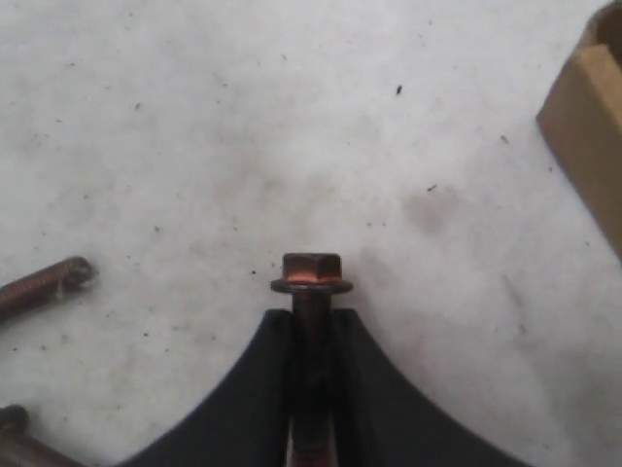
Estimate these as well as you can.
Input: What's the depth of the rusty bolt at (311, 275) in this frame?
Output: 10.5 centimetres
Input: What depth does the camera see the spot at pixel (446, 408) at?
Output: 12.0 centimetres
Input: depth of the spot at pixel (224, 181)
Output: 14.0 centimetres
Input: Find the depth of the spot at pixel (223, 35).
Output: 14.8 centimetres
Input: please estimate depth for the spot at pixel (39, 238)
Output: 14.8 centimetres
Input: How far from the camera would you say the spot at pixel (408, 235) is?
Output: 12.8 centimetres
